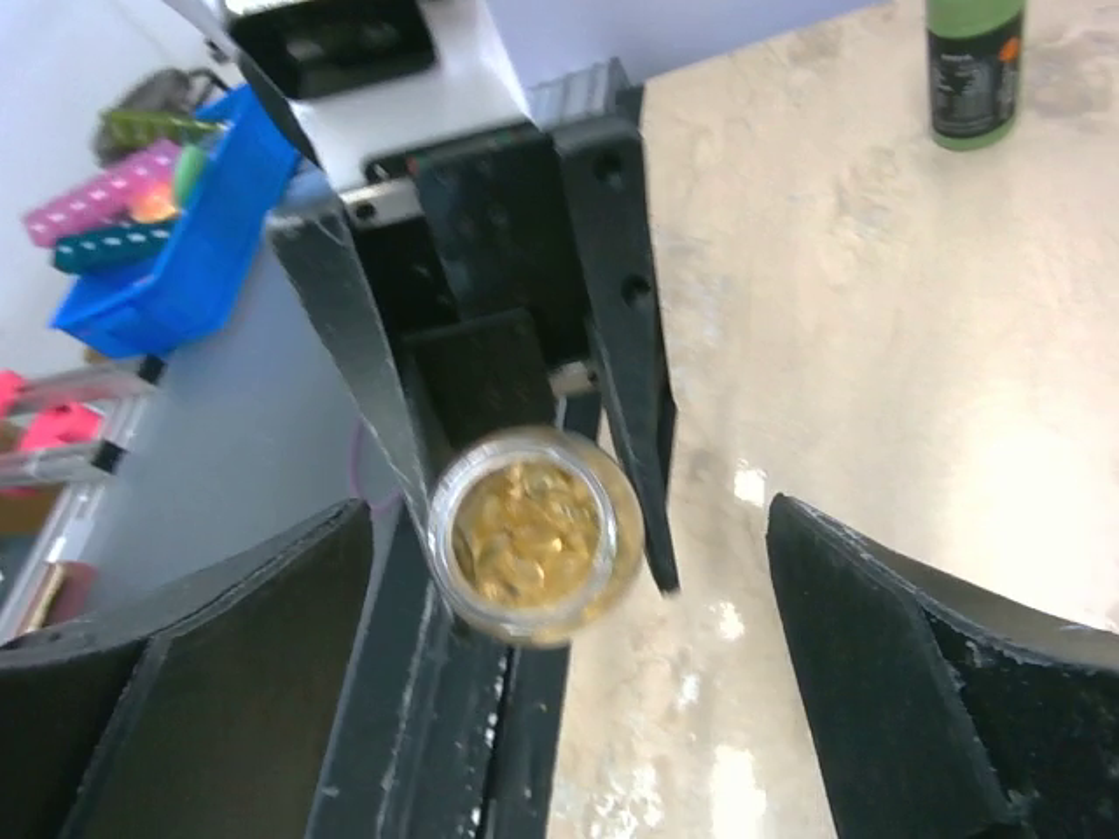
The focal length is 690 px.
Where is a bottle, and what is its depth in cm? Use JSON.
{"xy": [973, 34], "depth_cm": 37.4}
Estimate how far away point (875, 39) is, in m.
0.524
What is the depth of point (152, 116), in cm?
88.3
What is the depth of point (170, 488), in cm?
64.6
